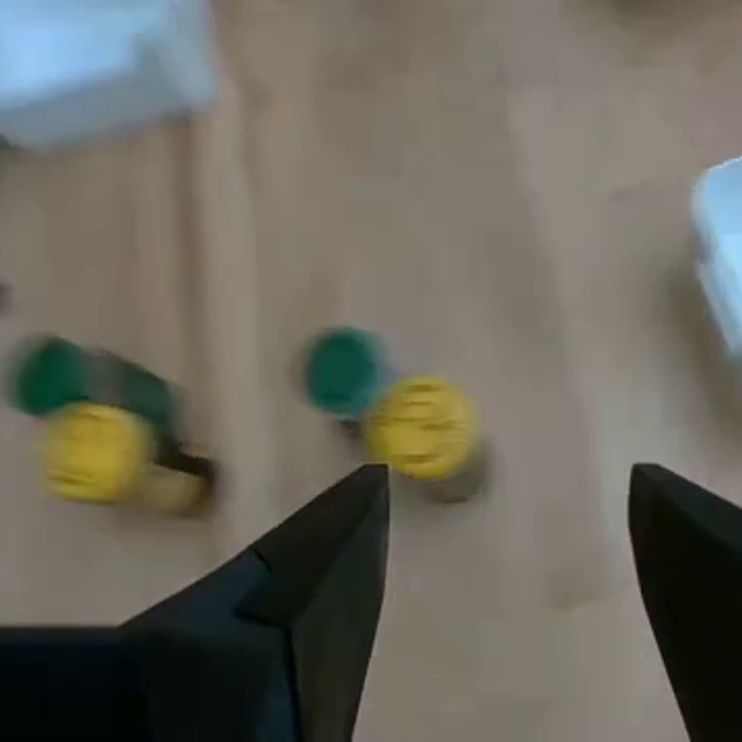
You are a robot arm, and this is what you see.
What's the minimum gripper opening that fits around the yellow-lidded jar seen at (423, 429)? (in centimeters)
Something like 5.2 centimeters.

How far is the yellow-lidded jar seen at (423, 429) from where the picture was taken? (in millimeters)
Maybe 307 millimeters.

